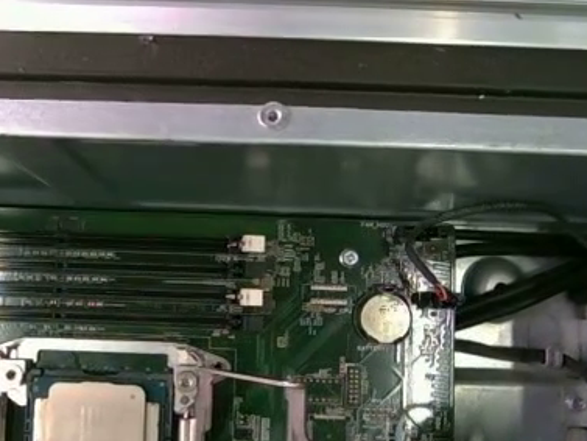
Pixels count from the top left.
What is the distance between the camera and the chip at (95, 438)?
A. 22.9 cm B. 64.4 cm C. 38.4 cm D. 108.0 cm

A

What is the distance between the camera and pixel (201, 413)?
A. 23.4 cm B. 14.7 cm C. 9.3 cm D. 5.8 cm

A

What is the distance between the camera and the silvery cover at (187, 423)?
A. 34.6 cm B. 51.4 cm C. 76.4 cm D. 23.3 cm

D

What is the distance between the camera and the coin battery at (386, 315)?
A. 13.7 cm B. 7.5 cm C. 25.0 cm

C

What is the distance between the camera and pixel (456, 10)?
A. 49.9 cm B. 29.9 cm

B

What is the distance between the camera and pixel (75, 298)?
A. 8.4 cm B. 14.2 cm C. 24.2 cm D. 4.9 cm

C

